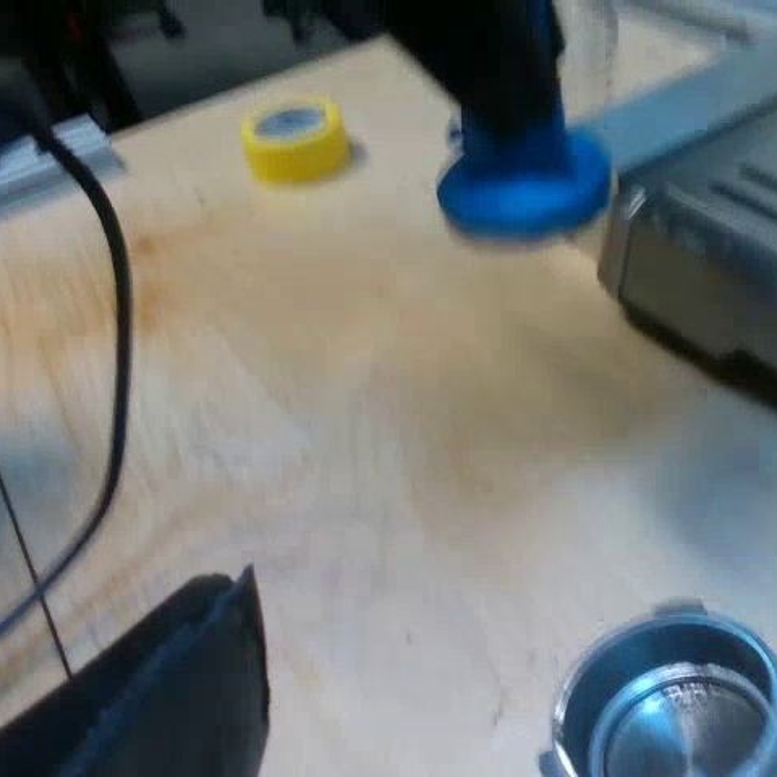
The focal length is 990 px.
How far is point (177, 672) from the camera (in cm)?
8.5
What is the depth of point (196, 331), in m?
0.453
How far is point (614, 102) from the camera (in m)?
0.482
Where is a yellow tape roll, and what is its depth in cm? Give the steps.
Pixel: (297, 141)
Edges: (246, 156), (344, 128)
Size in pixels = sqrt((344 - 246)^2 + (156 - 128)^2) = 102 px
Physical size ≈ 5.5 cm
Depth = focal length * physical size / size in pixels = 990 * 5.5 / 102 = 53.4 cm
